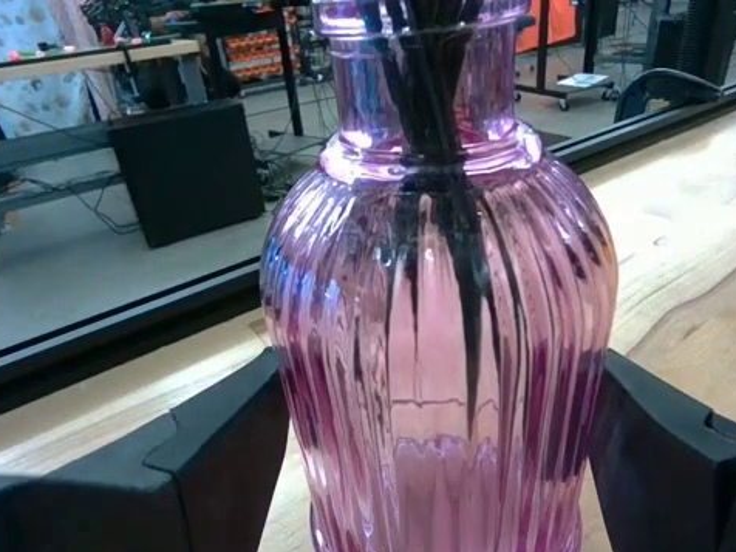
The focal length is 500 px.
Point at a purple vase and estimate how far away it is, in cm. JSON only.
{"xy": [441, 268], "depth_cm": 7.3}
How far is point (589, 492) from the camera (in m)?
0.142
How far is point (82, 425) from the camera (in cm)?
18.2
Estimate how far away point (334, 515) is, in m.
0.101
